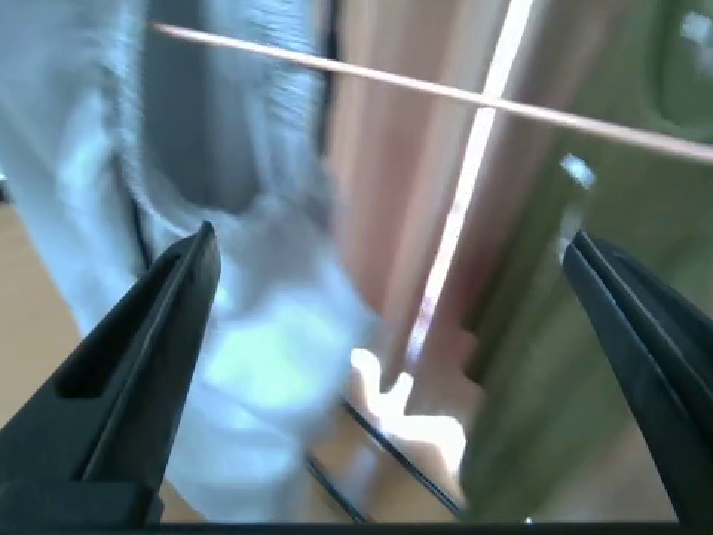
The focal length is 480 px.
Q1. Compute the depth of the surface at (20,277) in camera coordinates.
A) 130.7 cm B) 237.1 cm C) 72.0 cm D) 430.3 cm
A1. A)

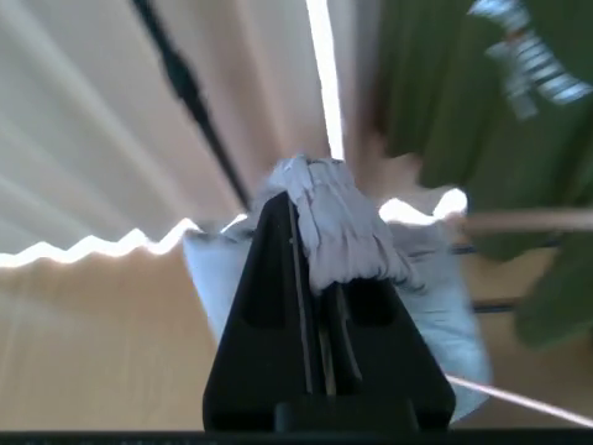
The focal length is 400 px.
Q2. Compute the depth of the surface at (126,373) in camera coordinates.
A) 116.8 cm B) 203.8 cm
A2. A)

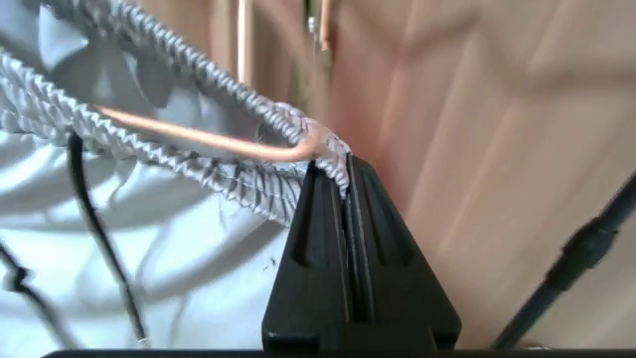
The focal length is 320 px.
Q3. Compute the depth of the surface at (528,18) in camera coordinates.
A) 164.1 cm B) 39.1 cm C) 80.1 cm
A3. B)

